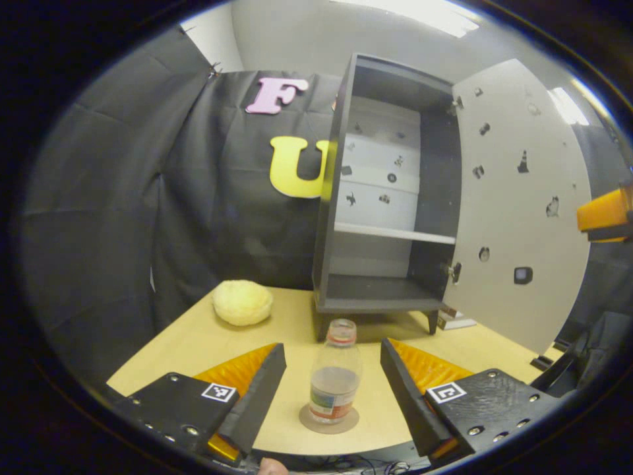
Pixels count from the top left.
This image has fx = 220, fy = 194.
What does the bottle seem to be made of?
It seems to be made of clear plastic.
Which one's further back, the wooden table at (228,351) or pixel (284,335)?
pixel (284,335)
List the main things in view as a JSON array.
["bottle", "cabinet with open door", "pale yellow rounded object", "pink letter F", "yellow letter U", "table", "black curtain", "gripper jaws", "ceiling lights"]
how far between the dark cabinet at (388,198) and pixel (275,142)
55.4 cm
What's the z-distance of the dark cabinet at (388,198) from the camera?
73.6 cm
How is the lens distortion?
Strong fisheye, with dark corners.
